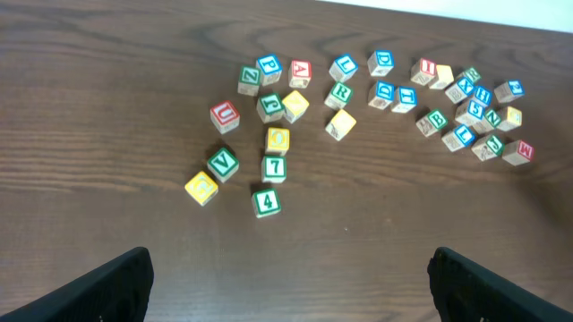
the wooden block at [201, 187] lateral displacement from the jaws (m) = 0.108 left
jaw tips to the wooden block at [201, 187] forward along the gripper's axis (m) = 0.241
the yellow block at [295, 103] lateral position vs fingertips (m) = 0.010 right
forward fingertip travel left to the yellow block at [295, 103] (m) = 0.349
